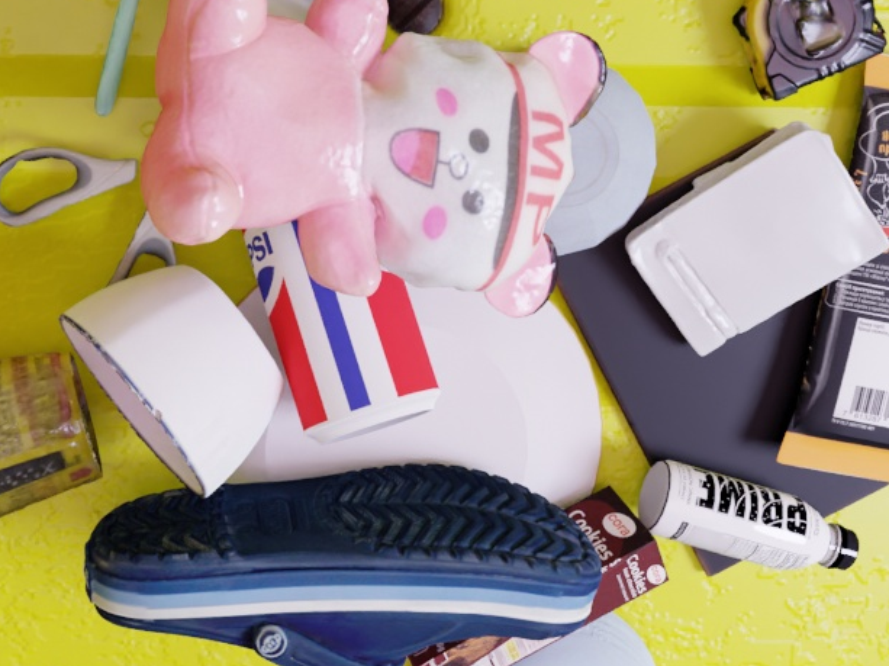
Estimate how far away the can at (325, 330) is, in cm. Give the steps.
Opposite edges: (292, 224), (359, 433)
Actual size: about 10.9 cm
Size in the image = sqrt((359 - 292)^2 + (433 - 224)^2) = 219 px
Focal length: about 1330 px
Depth = focal length * actual size / size in the image = 1330 * 10.9 / 219 = 66.2 cm
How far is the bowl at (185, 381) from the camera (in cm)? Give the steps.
Opposite edges: (96, 291), (234, 473)
Actual size: about 11.3 cm
Size in the image = sqrt((234 - 96)^2 + (473 - 291)^2) = 228 px
Depth = focal length * actual size / size in the image = 1330 * 11.3 / 228 = 65.9 cm
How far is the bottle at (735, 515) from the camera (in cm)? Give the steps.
Opposite edges: (640, 492), (858, 553)
Actual size: about 12.2 cm
Size in the image = sqrt((858 - 640)^2 + (553 - 492)^2) = 226 px
Depth = focal length * actual size / size in the image = 1330 * 12.2 / 226 = 71.8 cm
